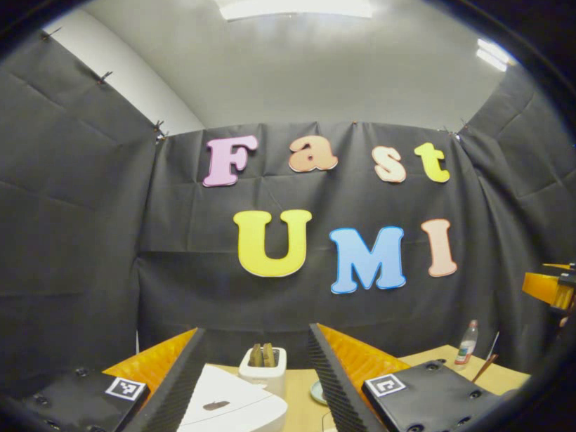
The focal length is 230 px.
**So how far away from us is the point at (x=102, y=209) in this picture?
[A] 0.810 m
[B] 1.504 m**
[A] 0.810 m

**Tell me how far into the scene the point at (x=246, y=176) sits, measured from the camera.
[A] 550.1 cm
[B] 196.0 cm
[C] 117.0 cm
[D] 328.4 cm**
[C] 117.0 cm

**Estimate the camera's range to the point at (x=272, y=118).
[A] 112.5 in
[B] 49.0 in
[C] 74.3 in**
[A] 112.5 in

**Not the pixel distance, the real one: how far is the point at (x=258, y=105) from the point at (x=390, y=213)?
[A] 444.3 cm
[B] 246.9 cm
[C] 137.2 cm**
[B] 246.9 cm

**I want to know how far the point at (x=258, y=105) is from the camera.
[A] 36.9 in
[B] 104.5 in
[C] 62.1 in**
[B] 104.5 in

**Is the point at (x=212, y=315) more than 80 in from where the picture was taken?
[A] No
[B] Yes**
[A] No

